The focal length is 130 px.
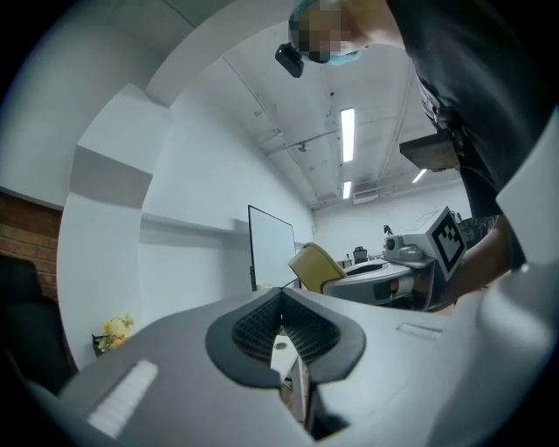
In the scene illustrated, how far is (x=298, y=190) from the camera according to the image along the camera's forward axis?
3.275 metres

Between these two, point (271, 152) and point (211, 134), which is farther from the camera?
point (271, 152)

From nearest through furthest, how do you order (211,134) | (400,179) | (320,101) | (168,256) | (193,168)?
(168,256), (193,168), (211,134), (320,101), (400,179)

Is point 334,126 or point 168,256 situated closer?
point 168,256

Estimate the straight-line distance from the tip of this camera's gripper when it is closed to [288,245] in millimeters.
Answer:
1874

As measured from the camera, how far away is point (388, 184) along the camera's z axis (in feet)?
10.815

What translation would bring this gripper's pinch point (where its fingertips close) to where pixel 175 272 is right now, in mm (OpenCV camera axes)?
(-756, 308, 650)

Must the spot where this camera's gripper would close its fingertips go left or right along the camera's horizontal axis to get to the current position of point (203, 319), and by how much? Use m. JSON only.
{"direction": "left", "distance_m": 0.048}

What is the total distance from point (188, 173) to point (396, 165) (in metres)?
4.413

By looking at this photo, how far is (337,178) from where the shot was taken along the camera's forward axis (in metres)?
3.019

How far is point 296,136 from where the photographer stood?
1.903m

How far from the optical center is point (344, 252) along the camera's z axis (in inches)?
150.02

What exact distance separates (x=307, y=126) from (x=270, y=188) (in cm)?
113.6

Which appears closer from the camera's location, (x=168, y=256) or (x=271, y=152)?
(x=168, y=256)

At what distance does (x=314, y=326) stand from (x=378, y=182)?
4.652 m

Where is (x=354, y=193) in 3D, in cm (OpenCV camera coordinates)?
(220.5, -86.3, 359.2)

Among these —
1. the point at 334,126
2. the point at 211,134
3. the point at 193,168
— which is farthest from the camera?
the point at 334,126

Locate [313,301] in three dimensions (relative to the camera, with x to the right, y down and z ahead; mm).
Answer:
(21, 52, 77)

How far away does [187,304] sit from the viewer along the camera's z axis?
0.776 meters

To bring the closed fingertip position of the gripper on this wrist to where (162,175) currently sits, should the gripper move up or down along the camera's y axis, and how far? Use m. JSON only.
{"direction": "up", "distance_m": 0.349}

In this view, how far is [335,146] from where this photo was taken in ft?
6.967

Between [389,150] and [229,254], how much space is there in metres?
3.708

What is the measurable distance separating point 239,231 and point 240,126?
1457mm

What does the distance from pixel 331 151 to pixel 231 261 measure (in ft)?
8.113

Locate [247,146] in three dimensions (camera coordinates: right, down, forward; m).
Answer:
(-0.447, -1.044, 1.636)

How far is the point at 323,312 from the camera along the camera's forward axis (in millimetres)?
64

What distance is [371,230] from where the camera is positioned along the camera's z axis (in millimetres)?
3634
